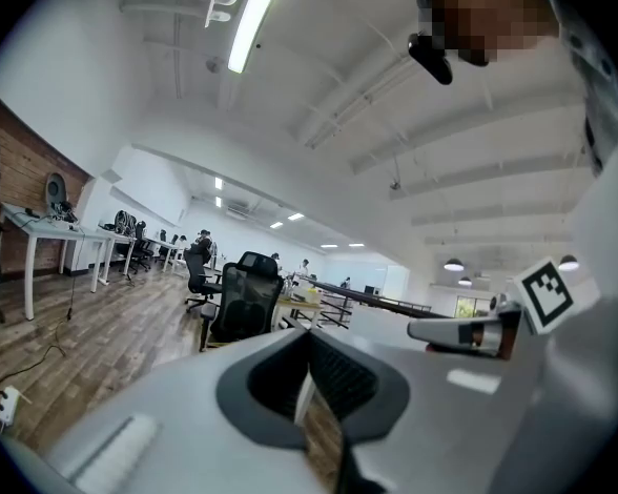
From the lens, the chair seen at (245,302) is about 1.18 metres away.
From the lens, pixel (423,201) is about 3.65 metres away.
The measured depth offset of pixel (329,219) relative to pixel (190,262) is 0.88 metres.
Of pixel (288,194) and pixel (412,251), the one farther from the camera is pixel (412,251).
